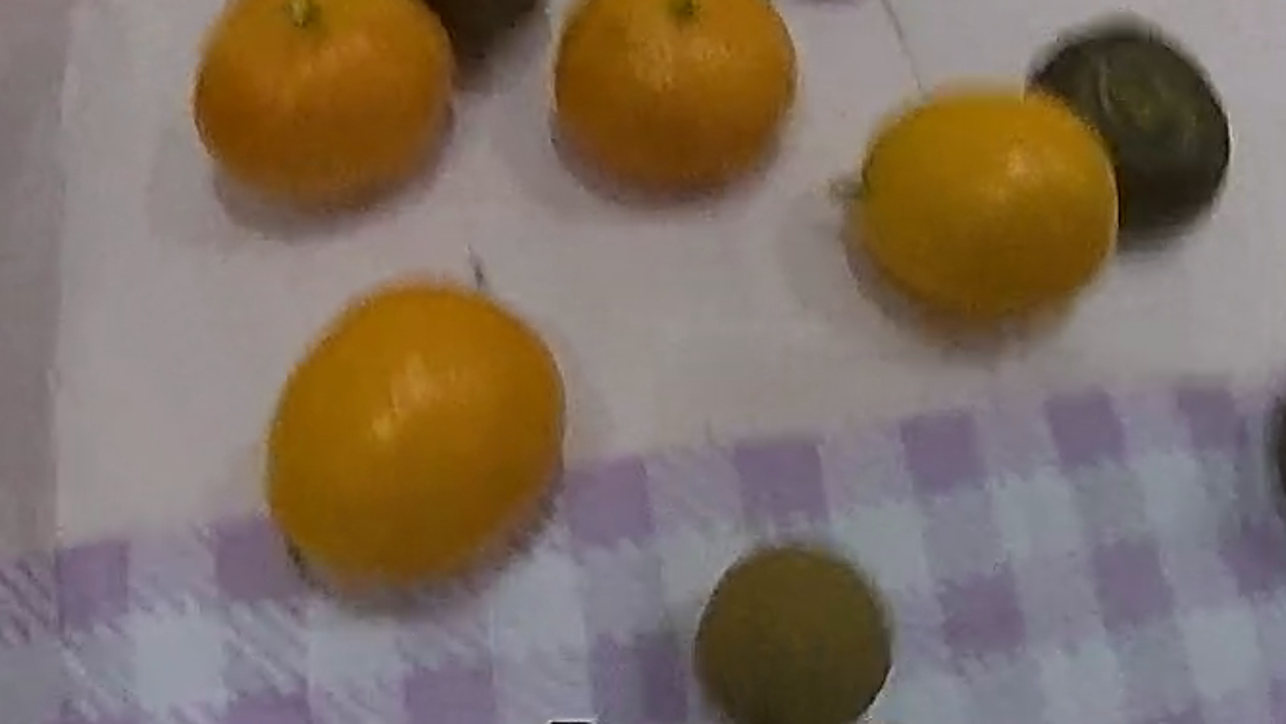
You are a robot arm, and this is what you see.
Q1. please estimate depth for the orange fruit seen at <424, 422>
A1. 14.0 centimetres

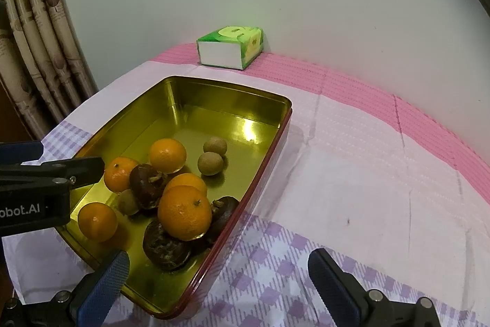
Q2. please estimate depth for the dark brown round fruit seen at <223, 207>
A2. 15.7 centimetres

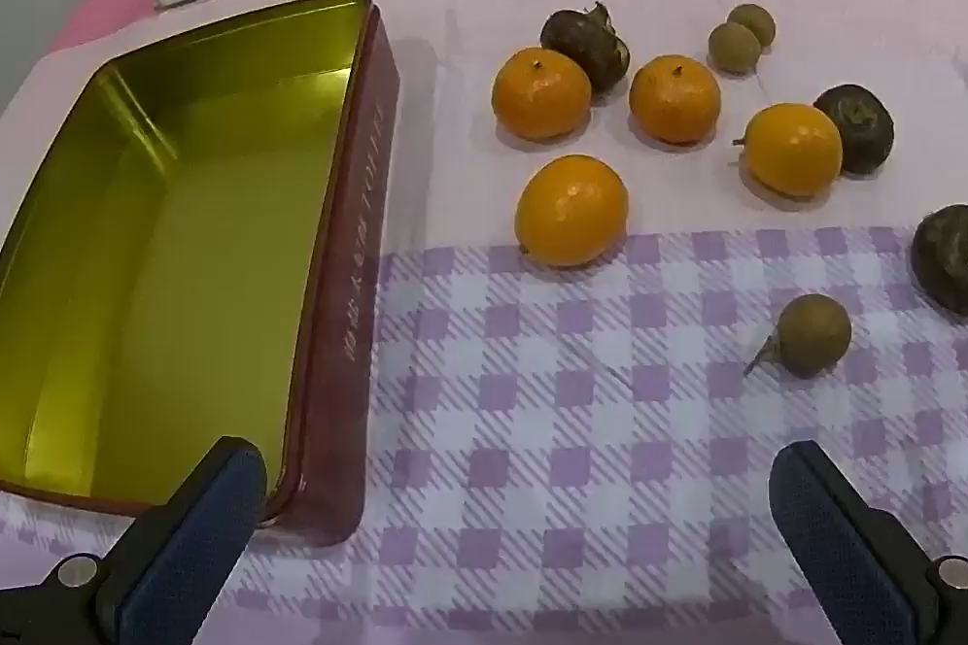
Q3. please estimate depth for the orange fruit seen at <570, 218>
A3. 19.9 centimetres

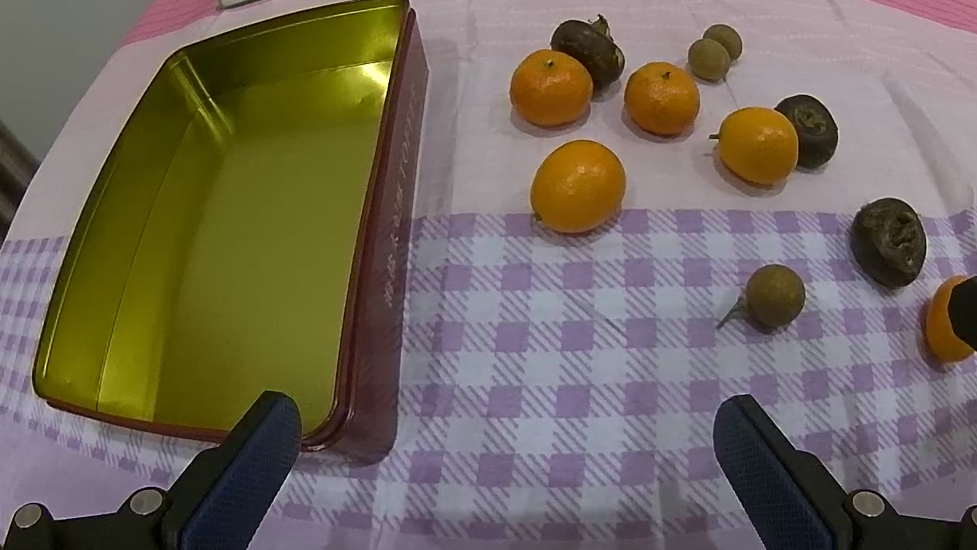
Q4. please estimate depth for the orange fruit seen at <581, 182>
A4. 19.2 centimetres

